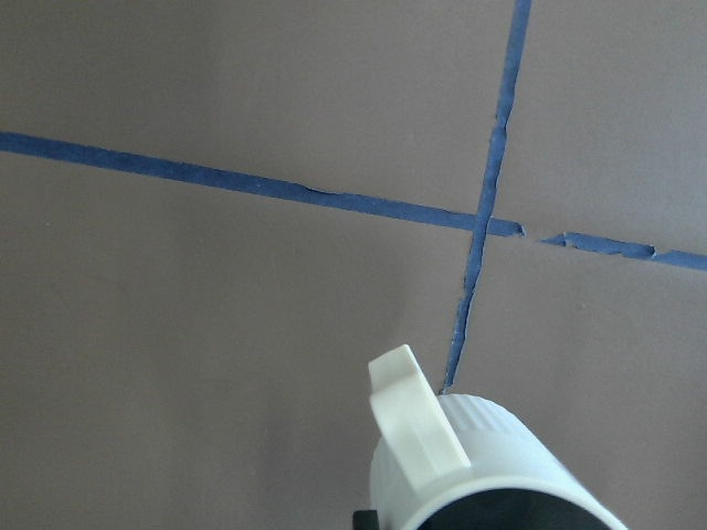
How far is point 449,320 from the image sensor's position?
0.318 m

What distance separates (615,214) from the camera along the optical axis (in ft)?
1.078

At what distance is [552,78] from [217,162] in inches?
7.97

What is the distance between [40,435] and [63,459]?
19mm

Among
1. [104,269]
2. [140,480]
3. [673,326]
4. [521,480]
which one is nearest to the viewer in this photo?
[521,480]

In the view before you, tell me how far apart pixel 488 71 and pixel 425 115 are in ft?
0.149

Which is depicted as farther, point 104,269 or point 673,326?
point 673,326

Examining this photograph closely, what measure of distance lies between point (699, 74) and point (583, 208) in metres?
0.113

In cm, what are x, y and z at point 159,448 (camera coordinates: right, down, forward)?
(-11.2, 10.5, 29.7)

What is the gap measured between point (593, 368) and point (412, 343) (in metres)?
0.130

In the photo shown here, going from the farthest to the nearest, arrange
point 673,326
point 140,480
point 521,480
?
point 673,326 → point 140,480 → point 521,480

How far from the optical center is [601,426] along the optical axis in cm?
35.4

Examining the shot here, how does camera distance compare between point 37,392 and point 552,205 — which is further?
point 552,205

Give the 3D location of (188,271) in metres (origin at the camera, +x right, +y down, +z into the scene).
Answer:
(-0.091, 0.002, 0.284)

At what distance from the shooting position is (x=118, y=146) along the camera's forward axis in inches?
10.52

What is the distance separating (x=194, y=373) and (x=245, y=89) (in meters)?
0.160

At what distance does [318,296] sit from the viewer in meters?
0.300

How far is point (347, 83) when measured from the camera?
0.284 meters

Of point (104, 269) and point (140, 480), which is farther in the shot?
point (140, 480)

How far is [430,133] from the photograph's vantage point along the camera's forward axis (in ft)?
0.975

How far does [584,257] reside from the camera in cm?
33.0

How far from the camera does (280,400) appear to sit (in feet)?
1.004

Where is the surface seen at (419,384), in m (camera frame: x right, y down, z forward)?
(0.016, 0.029, 0.129)
